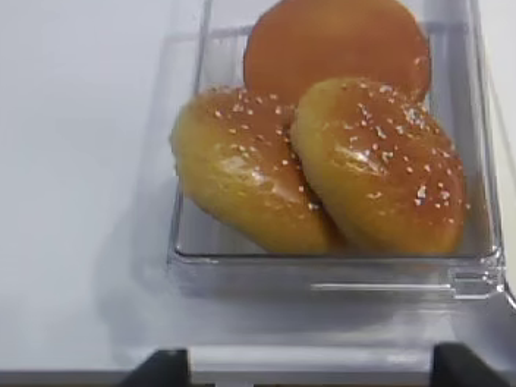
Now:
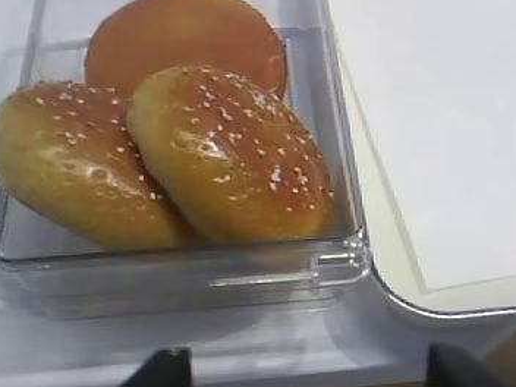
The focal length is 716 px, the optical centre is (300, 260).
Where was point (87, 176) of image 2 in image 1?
[257, 187]
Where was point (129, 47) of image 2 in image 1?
[285, 45]
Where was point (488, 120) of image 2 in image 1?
out of view
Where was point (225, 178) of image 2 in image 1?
[376, 194]
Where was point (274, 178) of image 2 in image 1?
[420, 194]
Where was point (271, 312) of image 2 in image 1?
[403, 311]
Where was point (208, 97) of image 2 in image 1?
[365, 115]
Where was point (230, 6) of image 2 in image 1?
[381, 6]
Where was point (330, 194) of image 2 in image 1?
[467, 205]
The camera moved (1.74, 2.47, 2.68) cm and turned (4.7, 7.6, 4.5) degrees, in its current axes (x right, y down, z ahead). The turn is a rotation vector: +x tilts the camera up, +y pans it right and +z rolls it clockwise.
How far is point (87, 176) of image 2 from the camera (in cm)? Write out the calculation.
Match in image 1: (257, 187)
Lens distortion: small
Without the rotation = (257, 187) rotated by (-4.7, -7.6, -4.5) degrees = (157, 253)
Parallax in y = 253 − 176 = 77 px
Pixels from centre = 253 − 260 = -7 px
Depth = (focal length × move down − pixels from centre × move ahead) ÷ parallax = (716 × 2.47 − (-7) × 2.68) ÷ 77 = (1768.52 − (-18.76)) ÷ 77 = 1787.28 ÷ 77 = 23.2 cm
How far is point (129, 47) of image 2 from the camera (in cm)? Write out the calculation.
Match in image 1: (285, 45)
Lens distortion: small
Without the rotation = (285, 45) rotated by (-4.7, -7.6, -4.5) degrees = (176, 111)
Parallax in y = 111 − 47 = 64 px
Pixels from centre = 111 − 260 = -149 px
Depth = (focal length × move down − pixels from centre × move ahead) ÷ parallax = (716 × 2.47 − (-149) × 2.68) ÷ 64 = (1768.52 − (-399.32)) ÷ 64 = 2167.84 ÷ 64 = 33.9 cm
